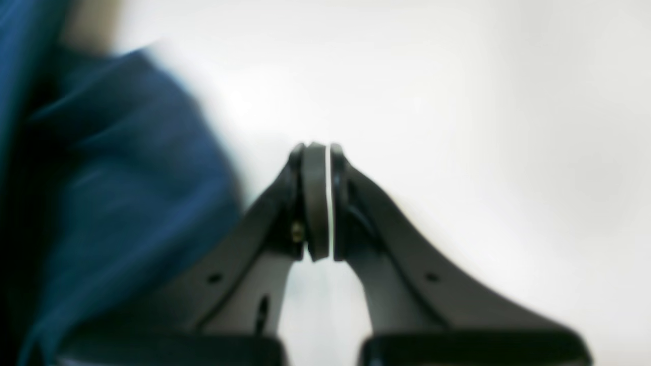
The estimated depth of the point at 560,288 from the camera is 134 mm.
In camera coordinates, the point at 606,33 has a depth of 145 mm.
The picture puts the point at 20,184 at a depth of 130 mm.
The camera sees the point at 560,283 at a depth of 134 mm.
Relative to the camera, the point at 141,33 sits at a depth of 147 mm.
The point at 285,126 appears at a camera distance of 142 mm.
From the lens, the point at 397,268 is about 61 mm away.
